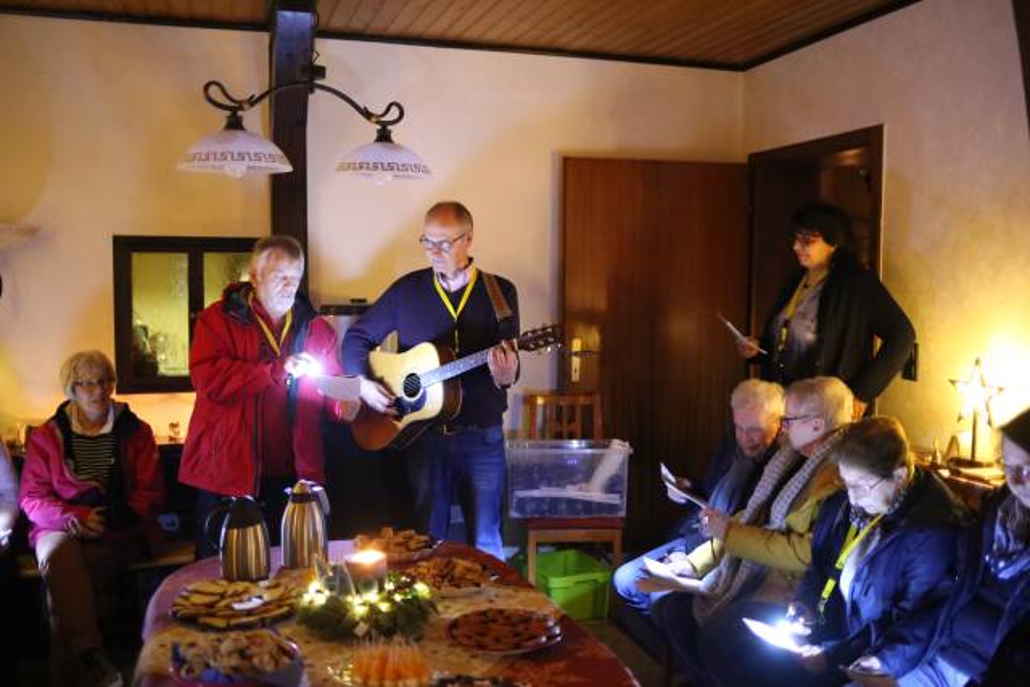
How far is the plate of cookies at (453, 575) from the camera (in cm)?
240.4
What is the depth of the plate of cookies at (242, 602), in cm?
219.3
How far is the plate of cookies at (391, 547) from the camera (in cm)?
258.6
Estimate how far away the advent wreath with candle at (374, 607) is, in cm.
211.3
